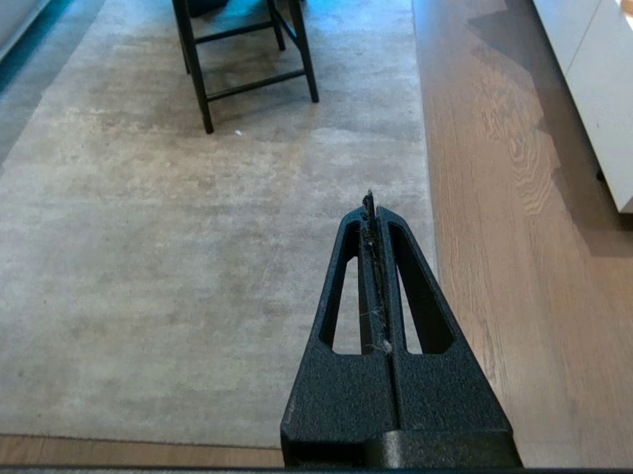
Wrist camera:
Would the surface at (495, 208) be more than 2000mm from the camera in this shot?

no

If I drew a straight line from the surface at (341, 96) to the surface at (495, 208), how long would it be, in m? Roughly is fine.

0.71m

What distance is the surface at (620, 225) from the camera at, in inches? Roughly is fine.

47in

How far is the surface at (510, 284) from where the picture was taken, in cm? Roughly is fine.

111cm

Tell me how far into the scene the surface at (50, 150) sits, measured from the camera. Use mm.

1524mm

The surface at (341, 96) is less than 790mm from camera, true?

no

